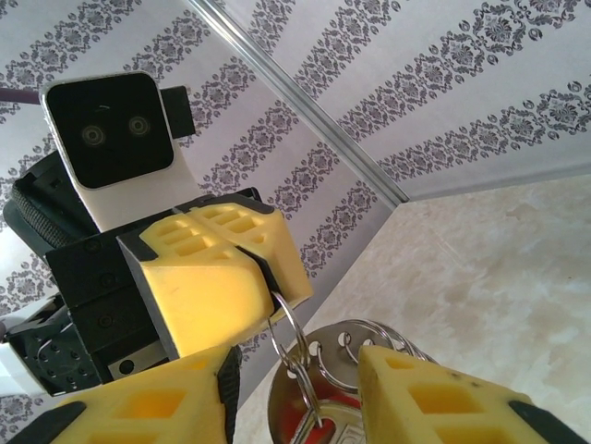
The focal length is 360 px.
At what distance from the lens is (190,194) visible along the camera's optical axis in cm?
17.3

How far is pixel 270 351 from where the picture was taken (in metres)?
0.80

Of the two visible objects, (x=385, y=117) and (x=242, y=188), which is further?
(x=242, y=188)

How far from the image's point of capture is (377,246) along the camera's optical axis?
78.1cm

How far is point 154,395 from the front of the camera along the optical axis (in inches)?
2.81

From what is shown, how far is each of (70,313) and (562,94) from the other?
534 millimetres

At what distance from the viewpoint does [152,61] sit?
2.490ft

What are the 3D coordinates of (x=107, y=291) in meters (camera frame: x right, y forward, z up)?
(-0.076, 0.146, -0.027)

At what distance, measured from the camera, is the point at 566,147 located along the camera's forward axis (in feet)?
1.58

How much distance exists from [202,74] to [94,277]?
742 millimetres

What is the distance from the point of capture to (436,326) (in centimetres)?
46.3

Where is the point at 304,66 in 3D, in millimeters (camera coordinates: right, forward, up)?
(17, 740, 326)

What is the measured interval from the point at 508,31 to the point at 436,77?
12.8 cm

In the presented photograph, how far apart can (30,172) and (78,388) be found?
0.475 ft

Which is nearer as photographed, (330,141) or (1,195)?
(1,195)

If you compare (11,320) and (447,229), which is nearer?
(11,320)

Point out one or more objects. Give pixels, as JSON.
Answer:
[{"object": "keyring", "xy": [294, 347]}, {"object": "key", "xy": [343, 432]}]

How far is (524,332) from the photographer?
0.36m
